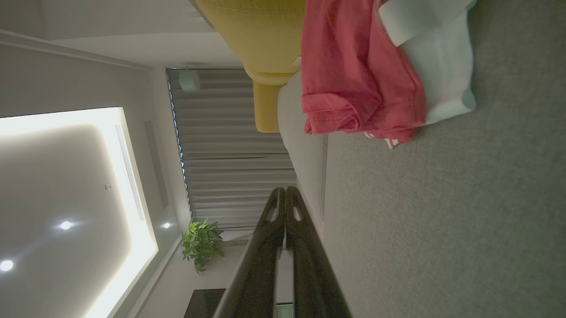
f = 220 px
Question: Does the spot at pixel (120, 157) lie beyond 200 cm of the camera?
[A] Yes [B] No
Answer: [A] Yes

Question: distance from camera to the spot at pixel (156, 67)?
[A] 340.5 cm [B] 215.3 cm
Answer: [A] 340.5 cm

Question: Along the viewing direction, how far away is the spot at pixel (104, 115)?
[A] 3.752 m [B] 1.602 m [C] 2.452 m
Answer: [C] 2.452 m

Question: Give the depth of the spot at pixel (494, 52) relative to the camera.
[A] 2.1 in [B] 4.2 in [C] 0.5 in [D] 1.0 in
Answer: [B] 4.2 in

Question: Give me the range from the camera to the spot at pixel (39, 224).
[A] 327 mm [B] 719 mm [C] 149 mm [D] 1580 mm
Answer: [D] 1580 mm

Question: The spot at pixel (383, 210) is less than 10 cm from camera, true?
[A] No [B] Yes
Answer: [A] No

